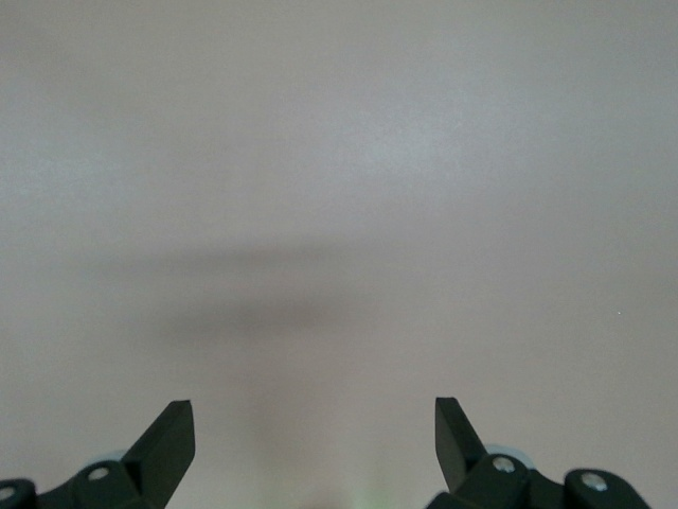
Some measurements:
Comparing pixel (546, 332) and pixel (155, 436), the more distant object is pixel (546, 332).
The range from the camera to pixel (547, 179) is 593 mm.
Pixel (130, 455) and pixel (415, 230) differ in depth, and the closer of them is pixel (130, 455).
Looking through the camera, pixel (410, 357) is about 643 mm away.
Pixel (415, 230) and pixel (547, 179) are 203 mm apart.
